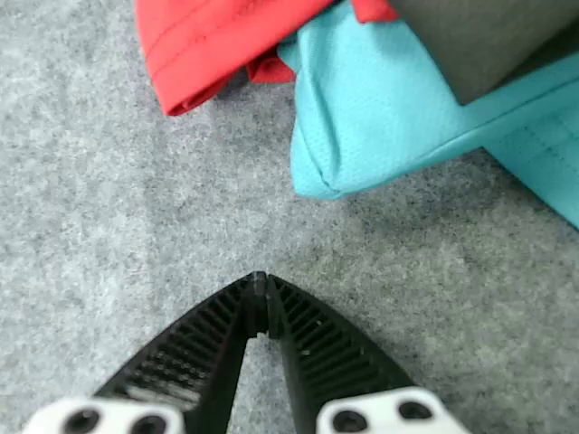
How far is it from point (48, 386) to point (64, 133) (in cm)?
9.0

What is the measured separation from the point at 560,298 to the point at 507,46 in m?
0.09

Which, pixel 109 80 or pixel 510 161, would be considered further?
pixel 109 80

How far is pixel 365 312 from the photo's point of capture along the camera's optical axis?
12.7 cm

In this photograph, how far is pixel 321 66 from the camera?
99 mm

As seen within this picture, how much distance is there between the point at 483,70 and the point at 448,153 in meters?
0.03

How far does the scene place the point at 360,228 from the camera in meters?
0.13

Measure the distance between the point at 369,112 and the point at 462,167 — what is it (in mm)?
48

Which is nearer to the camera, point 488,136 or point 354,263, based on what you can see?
point 488,136

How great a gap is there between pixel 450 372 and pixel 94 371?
0.12 metres

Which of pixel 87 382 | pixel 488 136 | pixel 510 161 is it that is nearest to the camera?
pixel 488 136

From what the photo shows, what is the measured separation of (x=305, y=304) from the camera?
11.2 centimetres

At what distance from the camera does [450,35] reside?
0.231 ft

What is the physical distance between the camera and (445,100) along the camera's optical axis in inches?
3.50

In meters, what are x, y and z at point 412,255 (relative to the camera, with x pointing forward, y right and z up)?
(0.127, 0.041, -0.013)

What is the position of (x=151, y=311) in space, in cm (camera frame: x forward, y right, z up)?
(14.0, -4.3, -3.3)

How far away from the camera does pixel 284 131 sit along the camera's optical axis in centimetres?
13.7

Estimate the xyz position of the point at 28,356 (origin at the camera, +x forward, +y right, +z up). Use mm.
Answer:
(147, -89, -51)

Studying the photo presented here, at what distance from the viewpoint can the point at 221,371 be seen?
9.1 cm

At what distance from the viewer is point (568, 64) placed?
0.265ft

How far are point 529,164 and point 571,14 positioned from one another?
64 millimetres

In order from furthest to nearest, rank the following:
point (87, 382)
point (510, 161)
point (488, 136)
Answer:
1. point (87, 382)
2. point (510, 161)
3. point (488, 136)

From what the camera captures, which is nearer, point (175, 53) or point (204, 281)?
point (175, 53)
